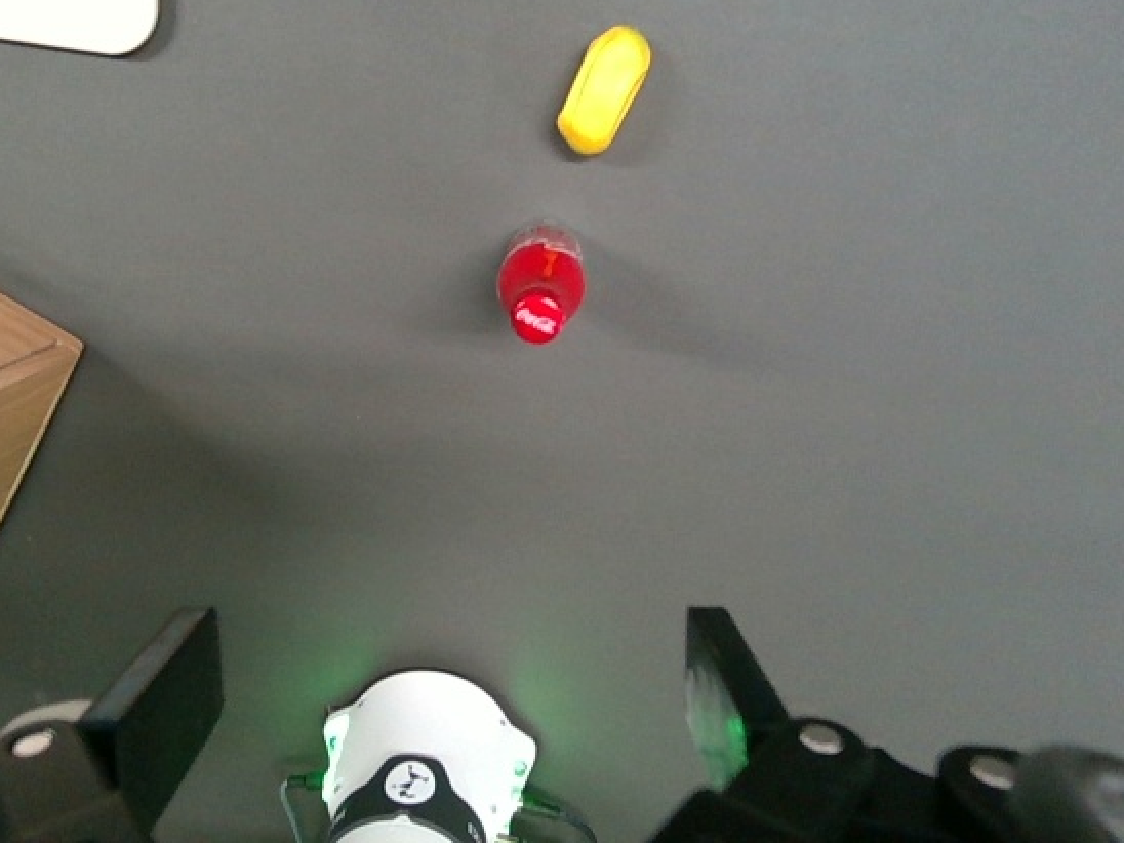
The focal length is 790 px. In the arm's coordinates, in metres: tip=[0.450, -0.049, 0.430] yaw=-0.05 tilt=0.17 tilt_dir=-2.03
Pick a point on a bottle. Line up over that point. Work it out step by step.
Bottle: at (542, 290)
Spot straight below the gripper: (509, 314)
Error right in the picture ~ 0.017 m
Error up in the picture ~ 0.011 m
Picture right, in the arm's axes = (cos(yaw), sin(yaw)) = (cos(-0.05), sin(-0.05)) = (0.999, -0.050)
Picture up, in the arm's axes = (-sin(yaw), cos(yaw)) = (0.050, 0.999)
Move = error right * picture right + error up * picture up = 0.017 * (0.999, -0.050) + 0.011 * (0.050, 0.999) = (0.018, 0.010) m
Goal = tip + move = (0.450, -0.049) + (0.018, 0.010) = (0.468, -0.039) m
Distance to move = sqrt(0.018**2 + 0.010**2) = 0.021 m
Lined up already (within 0.02 m)? 0.021 >= 0.02, so no
